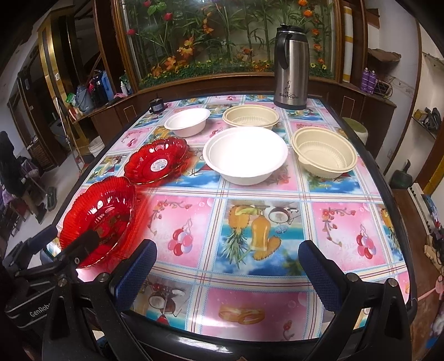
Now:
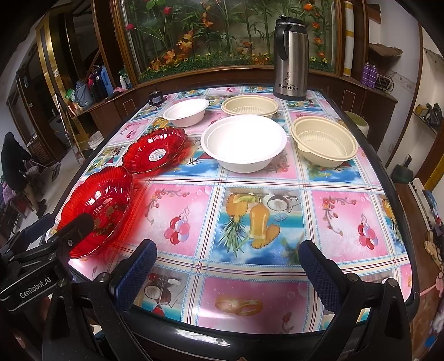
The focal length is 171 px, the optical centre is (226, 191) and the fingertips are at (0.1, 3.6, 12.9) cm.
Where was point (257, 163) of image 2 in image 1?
[258, 176]
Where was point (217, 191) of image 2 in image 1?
[219, 203]
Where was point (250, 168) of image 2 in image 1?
[252, 181]
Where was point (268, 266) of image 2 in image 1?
[269, 277]
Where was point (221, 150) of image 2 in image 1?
[222, 162]
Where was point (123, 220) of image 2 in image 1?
[126, 231]
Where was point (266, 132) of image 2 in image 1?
[267, 145]
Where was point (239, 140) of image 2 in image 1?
[240, 152]
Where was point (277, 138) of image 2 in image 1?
[279, 152]
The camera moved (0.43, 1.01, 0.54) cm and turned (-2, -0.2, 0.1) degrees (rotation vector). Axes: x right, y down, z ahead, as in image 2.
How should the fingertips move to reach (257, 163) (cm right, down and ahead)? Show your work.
Match in image 1: (258, 176)
Lens distortion: small
Corrected for the turn = (258, 176) rotated by (2, 0.2, -0.1) degrees = (259, 170)
Disparity in y = 170 - 163 = 7 px, too small to triangulate
Depth ~ 25.8 cm
Right of the camera = (x - centre x) * depth / focal length = (257 - 226) * 25.8 / 171 = 4.7 cm
Down from the camera = (y - centre y) * depth / focal length = (163 - 191) * 25.8 / 171 = -4.2 cm
Offset = (right, down, depth) - fingertips = (4.7, -4.2, 25.8) - (0.1, 3.6, 12.9) = (4.6, -7.8, 12.9) cm
Between the fingers? no
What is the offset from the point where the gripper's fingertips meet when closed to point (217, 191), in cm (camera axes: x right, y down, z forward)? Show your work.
Match in image 1: (219, 203)
Lens distortion: small
Corrected for the turn = (219, 203) rotated by (2, 0.2, -0.1) degrees = (220, 197)
Disparity in y = 197 - 191 = 6 px, too small to triangulate
Depth ~ 28.2 cm
Right of the camera = (x - centre x) * depth / focal length = (217 - 226) * 28.2 / 171 = -1.5 cm
Down from the camera = (y - centre y) * depth / focal length = (191 - 191) * 28.2 / 171 = 0.0 cm
Offset = (right, down, depth) - fingertips = (-1.5, 0.0, 28.2) - (0.1, 3.6, 12.9) = (-1.6, -3.6, 15.3) cm
Between the fingers? no
